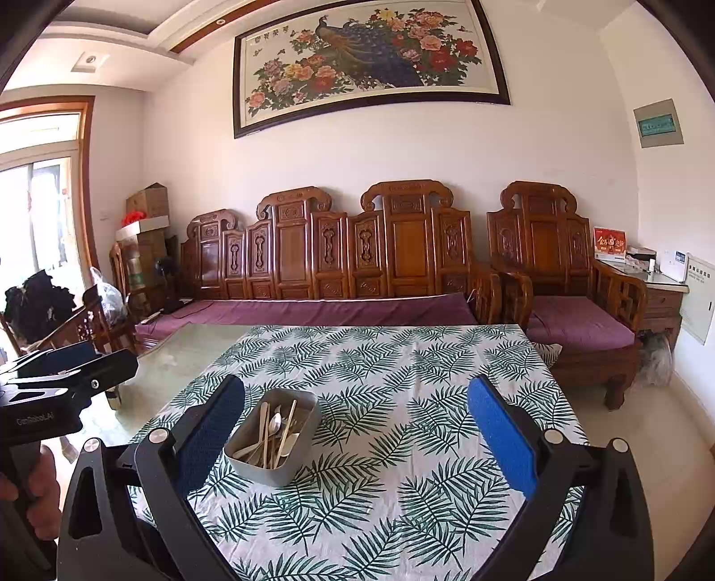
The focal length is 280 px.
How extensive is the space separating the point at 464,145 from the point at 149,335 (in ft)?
7.226

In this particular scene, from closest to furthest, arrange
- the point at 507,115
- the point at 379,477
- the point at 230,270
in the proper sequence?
the point at 379,477
the point at 507,115
the point at 230,270

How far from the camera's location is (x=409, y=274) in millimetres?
1494

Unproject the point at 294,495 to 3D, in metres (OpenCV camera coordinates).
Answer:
(-0.098, 0.309, 0.352)

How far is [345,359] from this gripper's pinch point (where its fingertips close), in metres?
0.635

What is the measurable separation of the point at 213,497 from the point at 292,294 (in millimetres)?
1409

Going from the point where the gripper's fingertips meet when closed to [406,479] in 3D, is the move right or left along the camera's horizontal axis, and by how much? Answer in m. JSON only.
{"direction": "right", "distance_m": 0.080}

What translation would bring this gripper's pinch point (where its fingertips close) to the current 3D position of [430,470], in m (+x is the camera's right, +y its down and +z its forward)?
(0.122, 0.242, 0.251)

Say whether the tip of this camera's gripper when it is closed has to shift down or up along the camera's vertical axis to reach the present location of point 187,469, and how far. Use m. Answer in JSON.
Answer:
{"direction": "down", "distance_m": 0.018}

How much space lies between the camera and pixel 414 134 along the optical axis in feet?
4.417

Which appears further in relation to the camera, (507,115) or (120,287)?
(120,287)

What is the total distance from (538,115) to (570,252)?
0.861 metres

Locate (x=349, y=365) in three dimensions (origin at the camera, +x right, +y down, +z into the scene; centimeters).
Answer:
(-1.8, 16.9, 71.7)

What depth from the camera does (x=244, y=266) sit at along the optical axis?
1753mm

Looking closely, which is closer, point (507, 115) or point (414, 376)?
point (414, 376)

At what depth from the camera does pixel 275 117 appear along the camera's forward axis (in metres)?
1.458

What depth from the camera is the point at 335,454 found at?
43.7 cm

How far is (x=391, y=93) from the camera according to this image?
1.266 m

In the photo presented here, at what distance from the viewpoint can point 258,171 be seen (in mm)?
1623

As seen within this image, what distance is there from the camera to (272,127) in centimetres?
149.8

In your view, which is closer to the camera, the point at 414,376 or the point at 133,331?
the point at 414,376

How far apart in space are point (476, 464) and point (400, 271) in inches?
47.89

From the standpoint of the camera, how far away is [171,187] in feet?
5.932

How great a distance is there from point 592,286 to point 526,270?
46.5 cm

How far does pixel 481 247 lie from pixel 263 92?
69.07 inches

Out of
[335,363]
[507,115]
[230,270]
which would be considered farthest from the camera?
[230,270]

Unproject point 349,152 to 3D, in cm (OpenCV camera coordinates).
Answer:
(-3.8, -88.8, 146.6)
